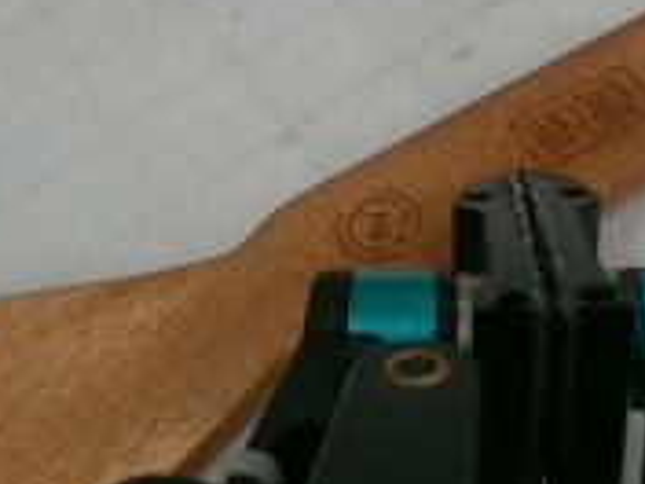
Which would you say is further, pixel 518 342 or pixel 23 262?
pixel 23 262

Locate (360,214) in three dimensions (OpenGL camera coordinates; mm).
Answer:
(5, 4, -101)

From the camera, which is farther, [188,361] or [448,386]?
[188,361]

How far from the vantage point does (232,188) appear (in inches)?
5.18

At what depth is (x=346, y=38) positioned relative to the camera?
141 mm

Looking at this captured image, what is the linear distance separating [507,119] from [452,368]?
1.96 inches

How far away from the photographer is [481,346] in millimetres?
71

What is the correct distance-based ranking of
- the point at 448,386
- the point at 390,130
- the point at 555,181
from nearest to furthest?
1. the point at 448,386
2. the point at 555,181
3. the point at 390,130

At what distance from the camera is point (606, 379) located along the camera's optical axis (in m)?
0.069

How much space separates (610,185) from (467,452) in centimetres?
5.8

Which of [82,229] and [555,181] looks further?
[82,229]

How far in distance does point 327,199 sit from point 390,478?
0.178 ft

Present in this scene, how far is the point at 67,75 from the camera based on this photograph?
0.504 ft

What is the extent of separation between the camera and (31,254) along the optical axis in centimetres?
13.5

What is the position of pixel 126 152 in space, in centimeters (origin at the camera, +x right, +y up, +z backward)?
(-3.3, 1.5, -14.1)

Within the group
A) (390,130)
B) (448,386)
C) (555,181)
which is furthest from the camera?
(390,130)

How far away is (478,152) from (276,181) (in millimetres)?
39

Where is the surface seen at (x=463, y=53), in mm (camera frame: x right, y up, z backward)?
(24, 32, -133)

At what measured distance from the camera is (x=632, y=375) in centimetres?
7.0

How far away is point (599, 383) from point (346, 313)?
2.4 cm

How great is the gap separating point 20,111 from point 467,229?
0.097 m

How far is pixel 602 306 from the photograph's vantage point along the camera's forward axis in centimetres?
6.7

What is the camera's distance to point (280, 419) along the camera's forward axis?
0.229ft
